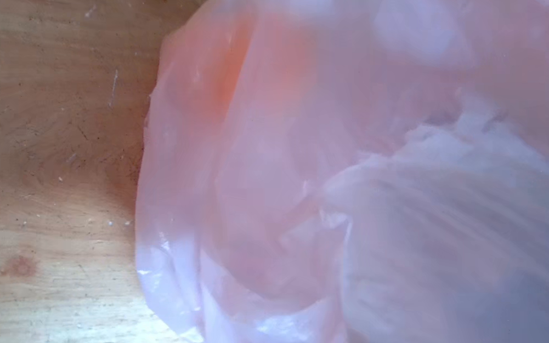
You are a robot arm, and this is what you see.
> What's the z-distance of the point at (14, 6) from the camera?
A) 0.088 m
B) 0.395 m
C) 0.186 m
C
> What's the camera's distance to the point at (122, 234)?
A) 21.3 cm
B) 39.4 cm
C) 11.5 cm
A
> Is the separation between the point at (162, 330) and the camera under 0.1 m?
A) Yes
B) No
B
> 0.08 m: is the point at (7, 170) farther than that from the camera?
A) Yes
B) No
A
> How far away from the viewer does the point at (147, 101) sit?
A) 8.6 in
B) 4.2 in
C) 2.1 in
A
